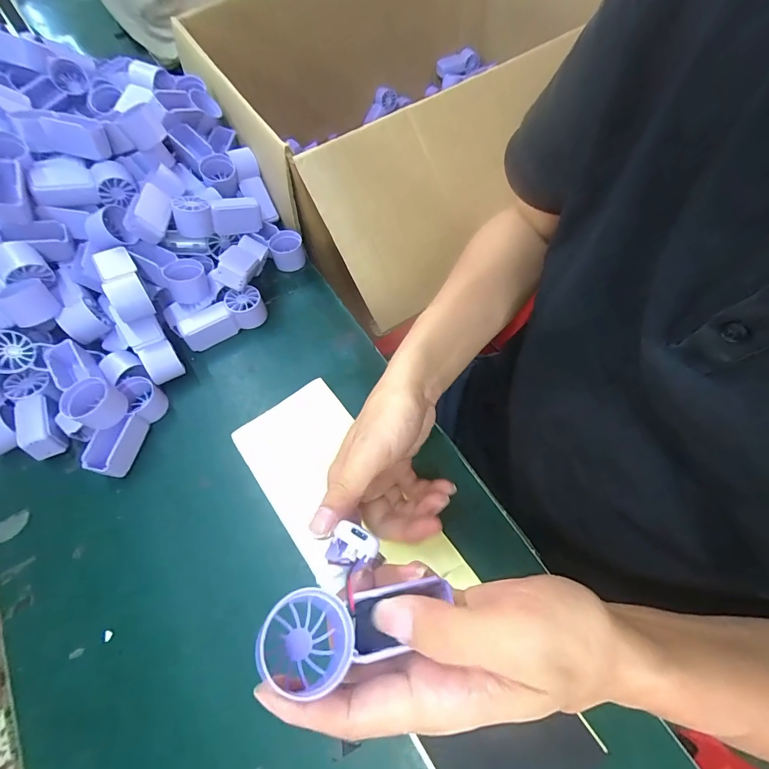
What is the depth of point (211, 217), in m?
0.41
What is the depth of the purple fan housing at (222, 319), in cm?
42.1
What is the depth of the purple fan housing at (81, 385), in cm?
35.2
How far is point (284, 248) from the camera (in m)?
0.45
